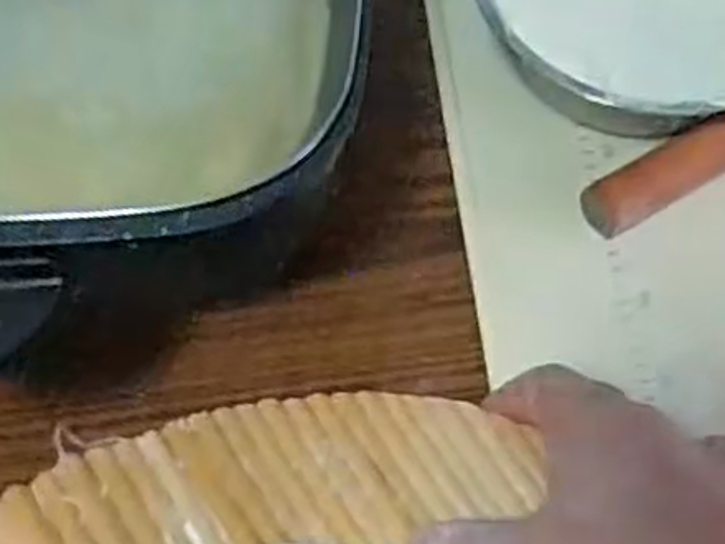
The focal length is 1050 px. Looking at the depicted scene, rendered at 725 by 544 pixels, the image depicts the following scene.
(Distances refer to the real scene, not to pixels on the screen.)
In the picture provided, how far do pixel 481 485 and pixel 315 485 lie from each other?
5.5cm

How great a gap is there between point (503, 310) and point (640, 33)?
0.160m

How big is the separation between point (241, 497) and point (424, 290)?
0.199 meters

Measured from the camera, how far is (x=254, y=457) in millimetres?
349

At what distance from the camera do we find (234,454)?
1.147 ft

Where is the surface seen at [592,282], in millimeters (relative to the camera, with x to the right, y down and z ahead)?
(109, 5, 495)

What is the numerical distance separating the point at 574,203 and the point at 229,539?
0.263m

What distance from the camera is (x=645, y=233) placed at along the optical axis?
508mm

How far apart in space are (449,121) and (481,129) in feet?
0.059

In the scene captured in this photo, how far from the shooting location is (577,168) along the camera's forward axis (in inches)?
20.90

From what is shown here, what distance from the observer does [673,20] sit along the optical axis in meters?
0.530

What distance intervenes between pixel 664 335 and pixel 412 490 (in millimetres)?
192

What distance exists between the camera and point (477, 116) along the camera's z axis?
0.542 metres

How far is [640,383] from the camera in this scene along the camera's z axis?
468mm

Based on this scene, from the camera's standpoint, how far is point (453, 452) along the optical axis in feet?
1.140

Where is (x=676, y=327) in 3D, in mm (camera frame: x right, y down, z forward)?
(148, 25, 483)

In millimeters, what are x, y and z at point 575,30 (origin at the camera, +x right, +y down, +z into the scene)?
(106, -119, 531)

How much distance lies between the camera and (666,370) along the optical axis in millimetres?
472
